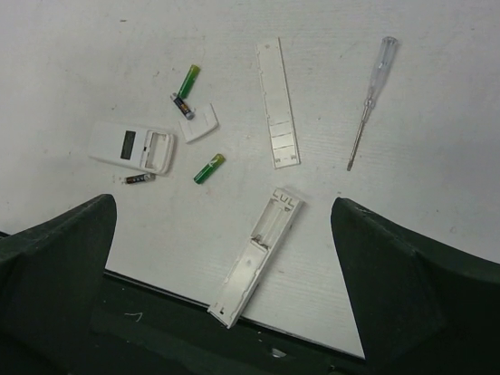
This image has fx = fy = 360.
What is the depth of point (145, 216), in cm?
45.0
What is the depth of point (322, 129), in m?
0.37
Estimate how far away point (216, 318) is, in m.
0.38
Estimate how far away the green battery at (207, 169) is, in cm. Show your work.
True size ≈ 4.5 cm
Edges: (195, 182), (222, 155)
Apparent size = √((222 - 195)² + (182 - 155)²) = 38 px
Depth = focal length × true size / apparent size = 360 × 4.5 / 38 = 42.6 cm
